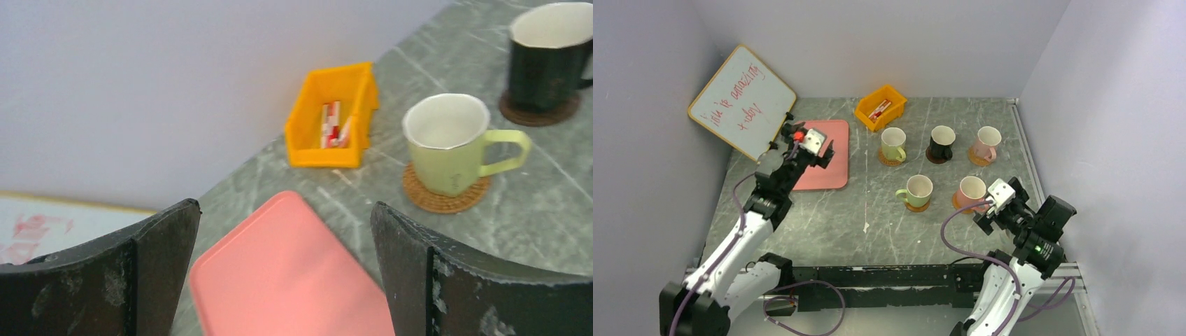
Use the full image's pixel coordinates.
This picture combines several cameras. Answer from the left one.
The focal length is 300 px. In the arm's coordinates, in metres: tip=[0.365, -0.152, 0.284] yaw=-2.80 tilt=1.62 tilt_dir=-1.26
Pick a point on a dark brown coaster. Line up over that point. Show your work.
Dark brown coaster: pixel (539, 117)
Where the gripper would land: (389, 334)
Error right in the picture: about 0.247 m
Error up in the picture: about 0.231 m
Picture right, in the arm's axes = (cos(yaw), sin(yaw)) = (cos(-2.80), sin(-2.80)) = (-0.942, -0.335)
Picture up, in the arm's axes = (-sin(yaw), cos(yaw)) = (0.335, -0.942)
Move = error right * picture right + error up * picture up = 0.247 * (-0.942, -0.335) + 0.231 * (0.335, -0.942) = (-0.155, -0.300) m
Goal = tip + move = (0.365, -0.152) + (-0.155, -0.300) = (0.210, -0.452) m
Length of the move = sqrt((-0.155)^2 + (-0.300)^2) = 0.338 m
Lined up before the move (within 0.02 m)? 0.338 >= 0.02, so no
